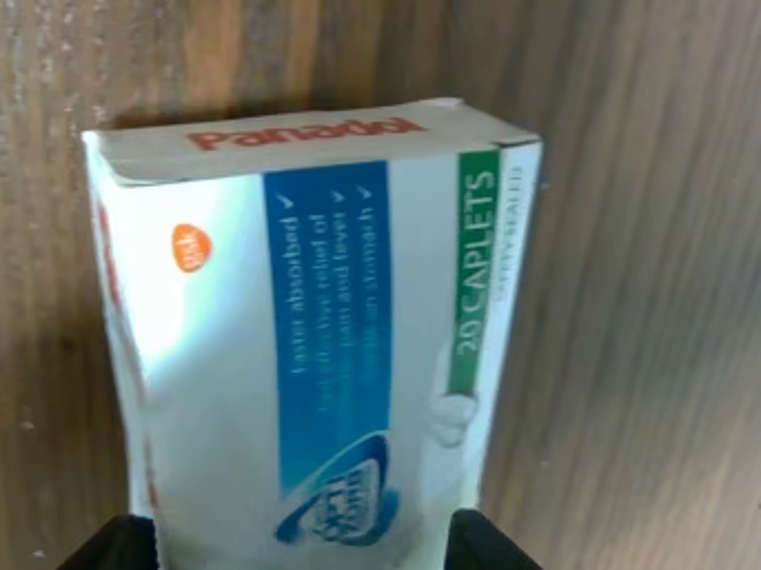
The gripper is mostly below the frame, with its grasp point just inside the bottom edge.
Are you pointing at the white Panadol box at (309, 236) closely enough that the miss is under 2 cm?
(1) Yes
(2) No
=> (2)
